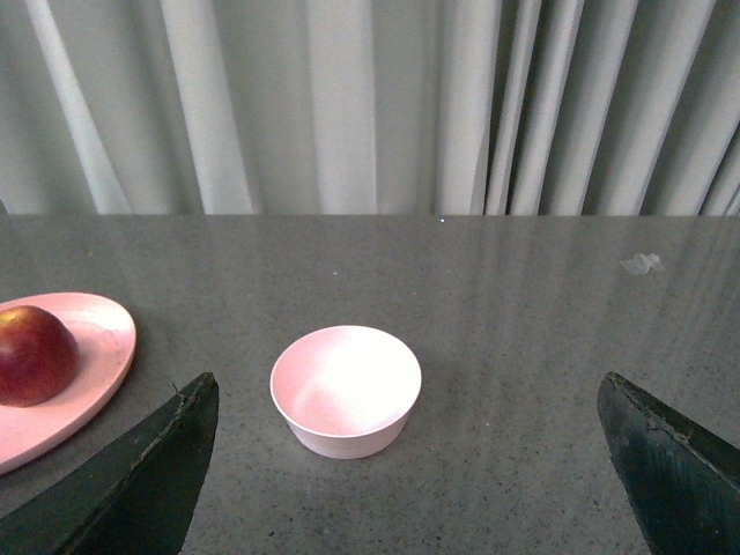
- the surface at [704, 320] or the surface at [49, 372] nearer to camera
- the surface at [49, 372]
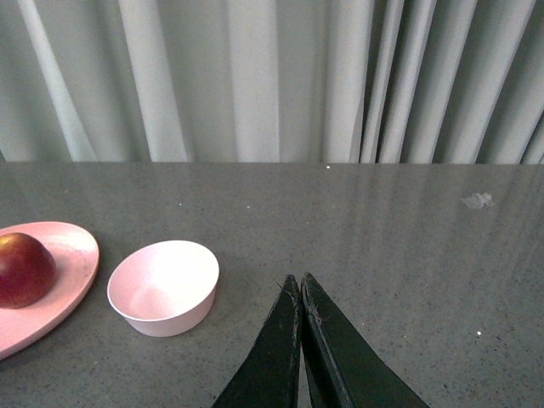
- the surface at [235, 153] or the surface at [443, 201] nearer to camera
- the surface at [443, 201]
